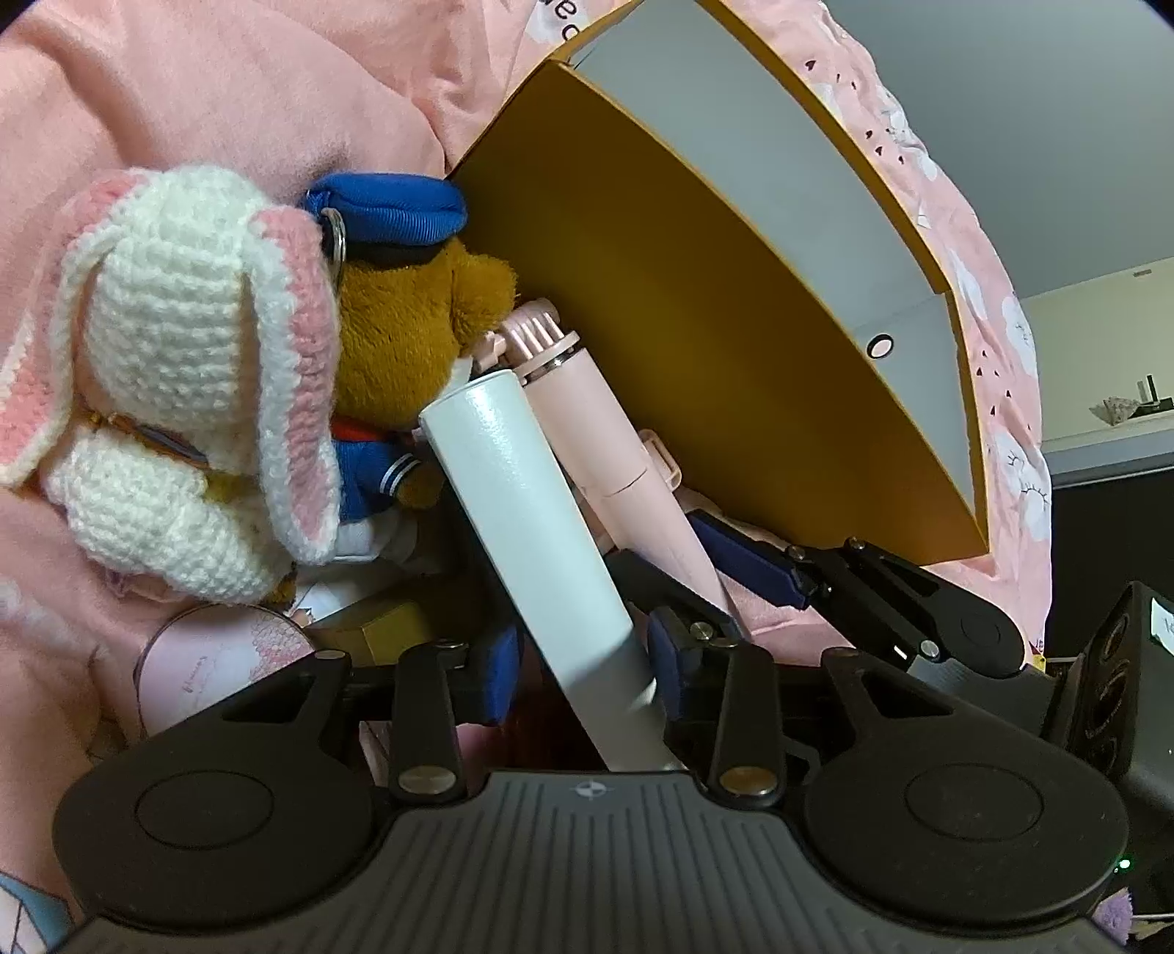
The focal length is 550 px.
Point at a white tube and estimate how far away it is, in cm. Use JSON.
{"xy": [486, 439], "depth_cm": 12.8}
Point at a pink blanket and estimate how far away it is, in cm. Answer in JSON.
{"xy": [283, 94], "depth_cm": 10.5}
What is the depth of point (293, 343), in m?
0.083
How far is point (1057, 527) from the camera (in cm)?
153.6
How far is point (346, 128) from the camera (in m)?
0.131
